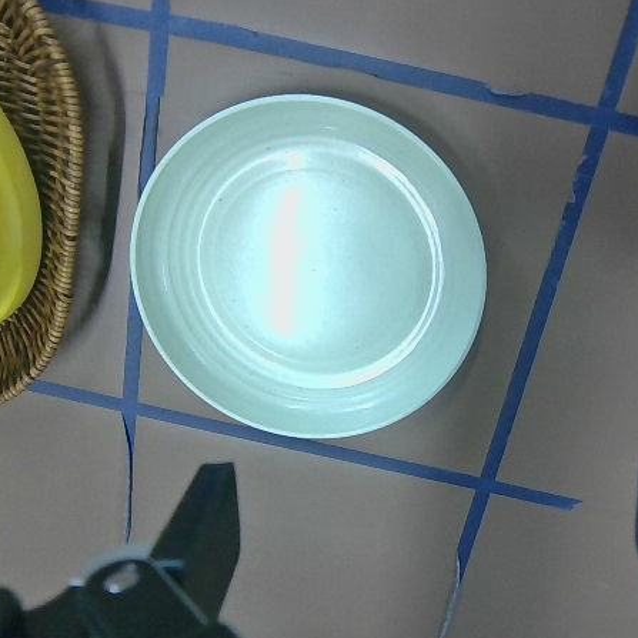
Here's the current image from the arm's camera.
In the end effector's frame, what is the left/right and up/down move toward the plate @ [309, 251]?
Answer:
62 mm left and 27 mm up
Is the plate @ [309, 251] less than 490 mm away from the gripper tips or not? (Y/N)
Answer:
Y
